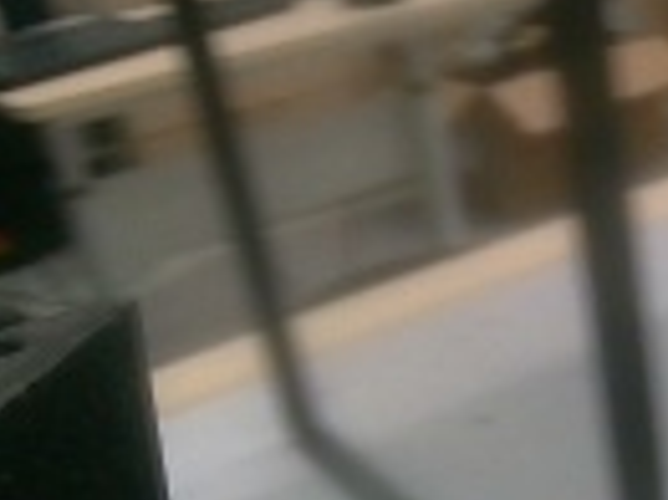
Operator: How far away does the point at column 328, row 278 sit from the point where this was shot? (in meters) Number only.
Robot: 0.365
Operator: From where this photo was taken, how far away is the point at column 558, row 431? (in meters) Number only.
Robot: 0.354
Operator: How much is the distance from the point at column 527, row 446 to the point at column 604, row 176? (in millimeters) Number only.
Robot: 187
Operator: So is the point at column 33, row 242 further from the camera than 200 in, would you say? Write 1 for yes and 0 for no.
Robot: 0
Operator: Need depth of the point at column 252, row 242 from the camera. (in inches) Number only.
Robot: 14.4
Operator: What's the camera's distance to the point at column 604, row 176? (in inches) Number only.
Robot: 7.1
